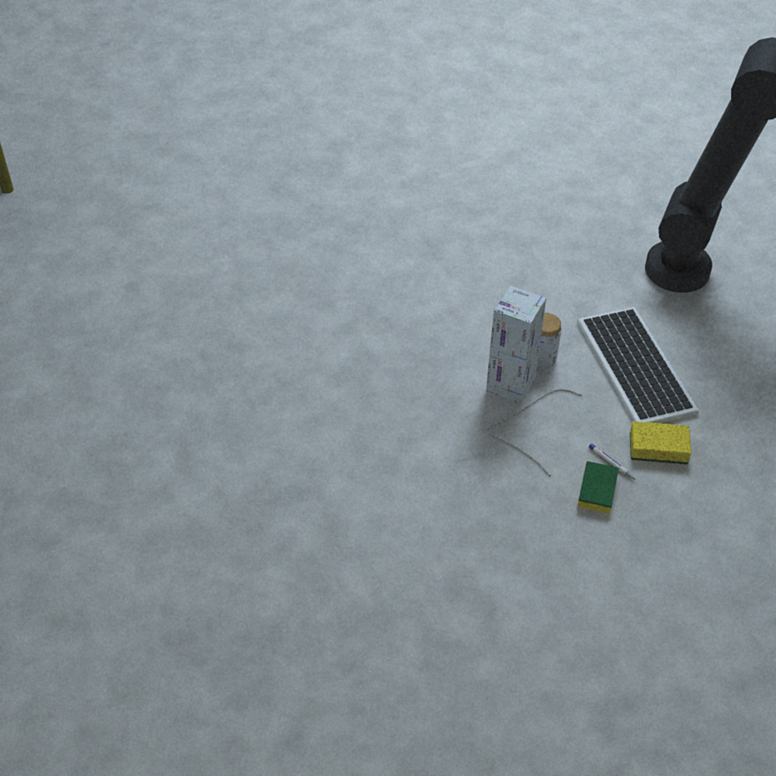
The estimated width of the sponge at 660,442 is 0.07 m.
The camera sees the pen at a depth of 2.26 m.
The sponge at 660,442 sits 2.26 m from the camera.
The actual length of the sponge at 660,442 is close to 0.11 m.
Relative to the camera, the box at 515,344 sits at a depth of 2.26 m.
